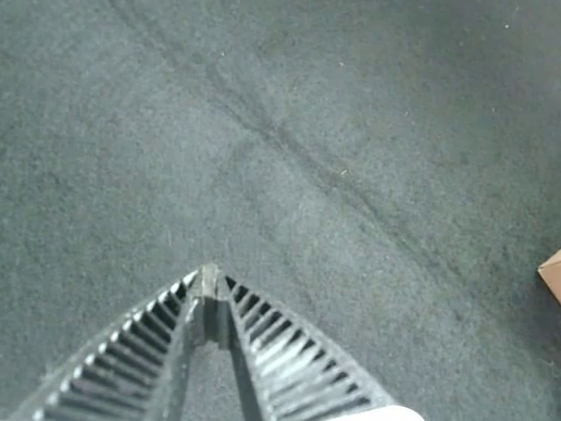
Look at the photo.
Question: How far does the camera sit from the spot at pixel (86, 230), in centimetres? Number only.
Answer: 15.8

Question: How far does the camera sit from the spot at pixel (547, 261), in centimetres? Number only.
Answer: 22.3

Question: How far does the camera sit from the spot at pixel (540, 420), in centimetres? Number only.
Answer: 19.6

